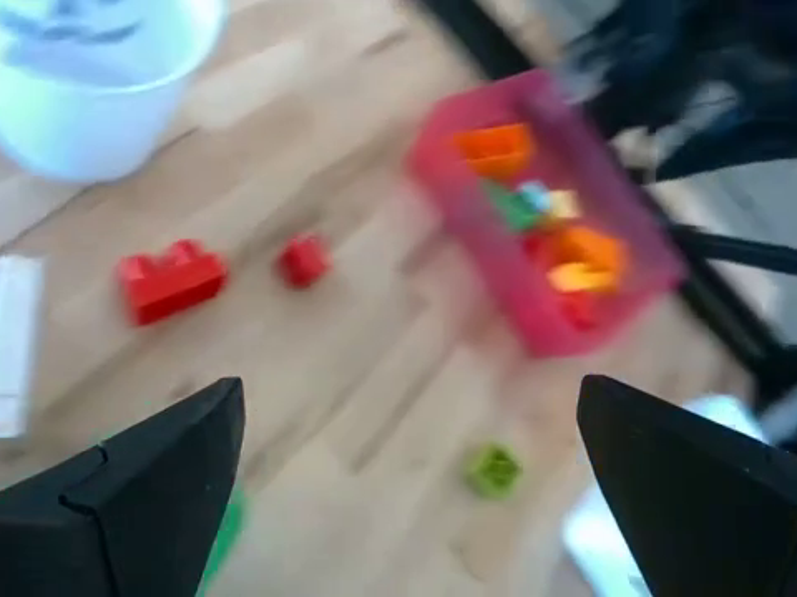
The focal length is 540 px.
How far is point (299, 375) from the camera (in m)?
0.39
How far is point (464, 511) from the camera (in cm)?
41.1
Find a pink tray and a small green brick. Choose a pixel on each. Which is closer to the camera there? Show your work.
Pink tray: at (572, 165), depth ≈ 58.9 cm
Small green brick: at (493, 470), depth ≈ 41.5 cm
Comparison: 41.5 < 58.9
Answer: small green brick
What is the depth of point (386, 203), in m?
0.48
